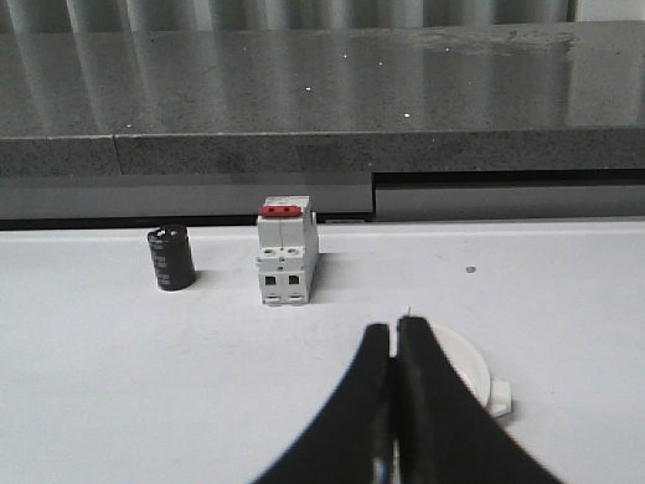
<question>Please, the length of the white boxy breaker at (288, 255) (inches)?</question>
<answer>3.3 inches</answer>
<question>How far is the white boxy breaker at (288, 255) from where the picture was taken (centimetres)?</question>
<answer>45.7 centimetres</answer>
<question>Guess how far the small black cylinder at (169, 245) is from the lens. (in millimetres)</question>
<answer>482 millimetres</answer>
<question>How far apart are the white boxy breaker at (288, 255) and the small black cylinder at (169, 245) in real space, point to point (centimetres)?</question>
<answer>10.1 centimetres</answer>
